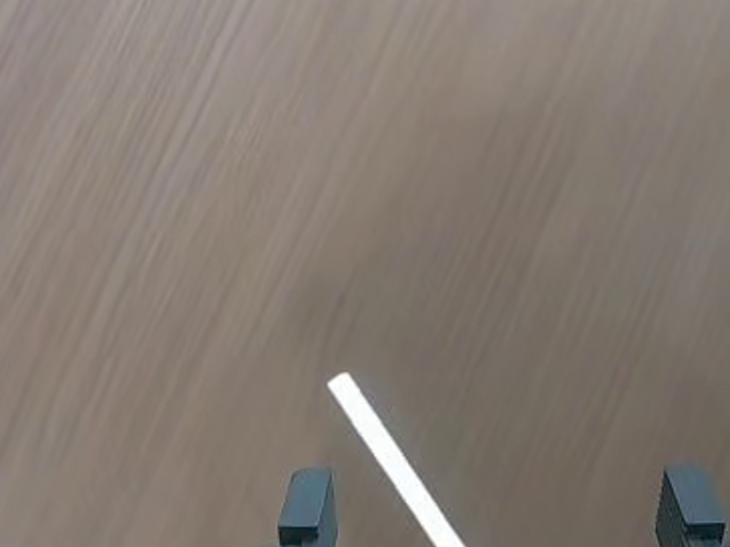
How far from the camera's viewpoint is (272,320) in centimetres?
41.8

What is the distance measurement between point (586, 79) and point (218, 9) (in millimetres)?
224

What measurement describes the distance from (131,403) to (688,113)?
393 millimetres

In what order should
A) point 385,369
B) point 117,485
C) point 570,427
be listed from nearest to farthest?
point 117,485 < point 385,369 < point 570,427

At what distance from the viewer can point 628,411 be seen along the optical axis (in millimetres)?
527

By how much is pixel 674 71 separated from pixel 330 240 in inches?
10.44

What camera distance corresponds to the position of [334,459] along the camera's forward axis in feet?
1.44

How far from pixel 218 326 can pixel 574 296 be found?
0.23m

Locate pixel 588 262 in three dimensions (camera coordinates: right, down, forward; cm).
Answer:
(14.4, -0.7, 50.0)

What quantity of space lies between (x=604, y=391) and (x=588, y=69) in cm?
20.9

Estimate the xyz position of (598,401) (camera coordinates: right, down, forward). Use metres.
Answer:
(0.157, 0.086, 0.515)

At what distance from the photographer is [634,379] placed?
527mm

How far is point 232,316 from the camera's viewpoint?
0.41 m

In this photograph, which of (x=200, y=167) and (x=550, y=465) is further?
(x=550, y=465)

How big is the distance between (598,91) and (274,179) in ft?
0.71

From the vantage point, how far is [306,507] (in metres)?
0.17

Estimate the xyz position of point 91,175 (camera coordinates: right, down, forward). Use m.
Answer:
(-0.121, -0.043, 0.377)

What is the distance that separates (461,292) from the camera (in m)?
0.46

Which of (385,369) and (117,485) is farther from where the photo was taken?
(385,369)

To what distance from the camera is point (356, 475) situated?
1.464 ft

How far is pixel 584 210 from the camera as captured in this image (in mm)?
494

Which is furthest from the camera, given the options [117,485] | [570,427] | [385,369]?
[570,427]
